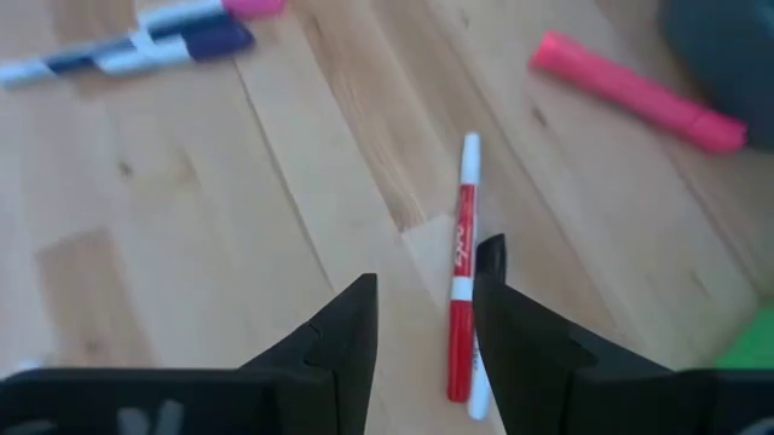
Along the tool axis, the red marker located at (461, 328) sits beyond the tool tip by 64 millimetres.
To center the red marker located at (461, 328) on the tool axis, the gripper moves 24 millimetres right and 60 millimetres down.
